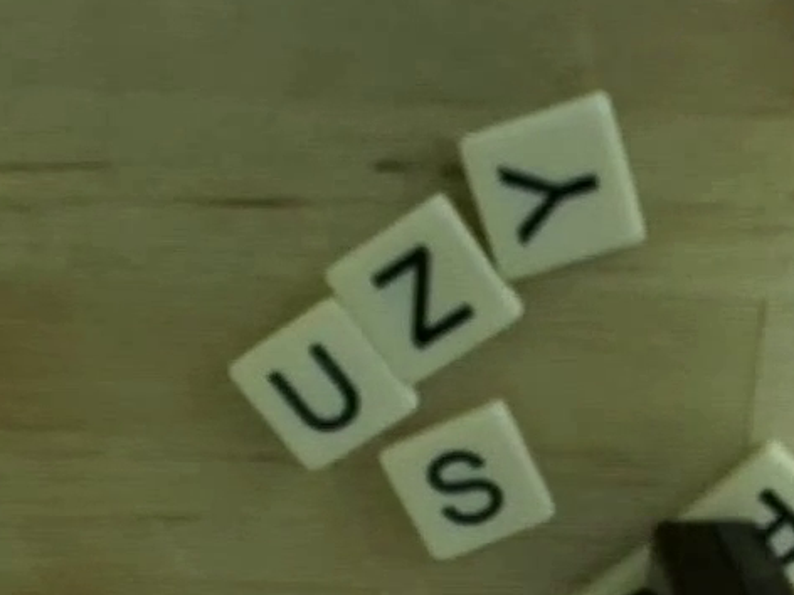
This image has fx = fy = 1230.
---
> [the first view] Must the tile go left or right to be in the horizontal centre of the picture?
left
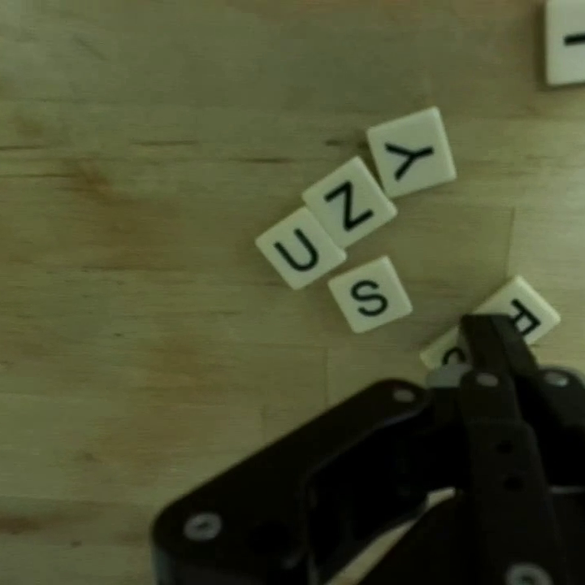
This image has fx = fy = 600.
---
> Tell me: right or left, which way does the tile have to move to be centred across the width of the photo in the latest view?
left
